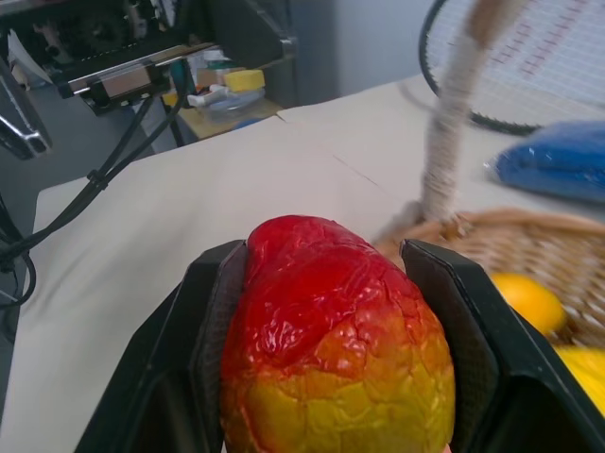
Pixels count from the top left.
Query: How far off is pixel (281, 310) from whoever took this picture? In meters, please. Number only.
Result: 0.068
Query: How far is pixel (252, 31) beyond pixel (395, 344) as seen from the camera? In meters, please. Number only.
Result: 0.063
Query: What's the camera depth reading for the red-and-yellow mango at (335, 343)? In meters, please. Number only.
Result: 0.062
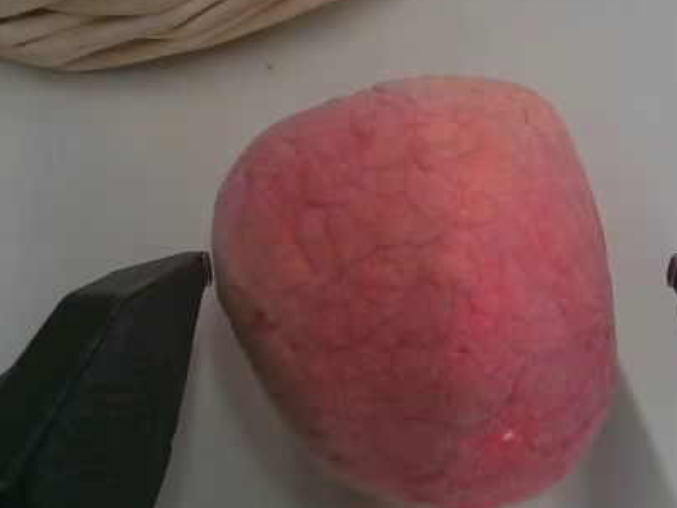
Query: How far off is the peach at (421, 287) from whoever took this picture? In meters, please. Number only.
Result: 0.076
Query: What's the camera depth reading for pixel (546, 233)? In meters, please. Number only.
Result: 0.081
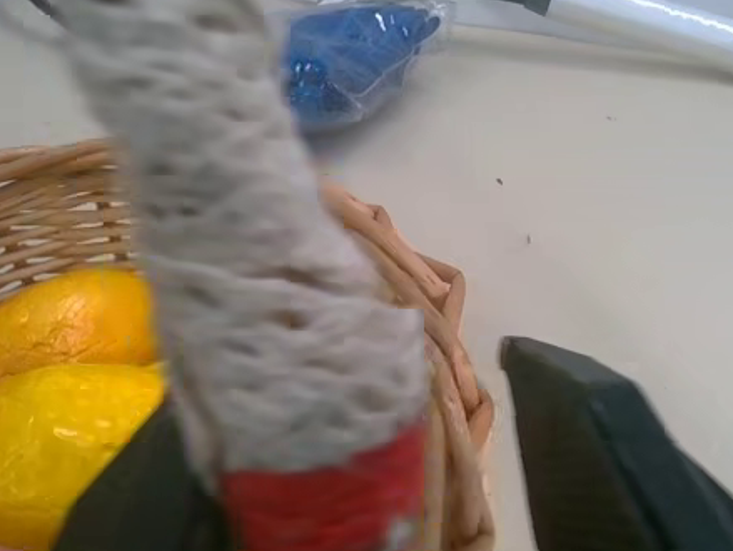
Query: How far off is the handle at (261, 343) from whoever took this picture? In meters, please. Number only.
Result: 0.060
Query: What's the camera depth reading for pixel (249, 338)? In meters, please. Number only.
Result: 0.060
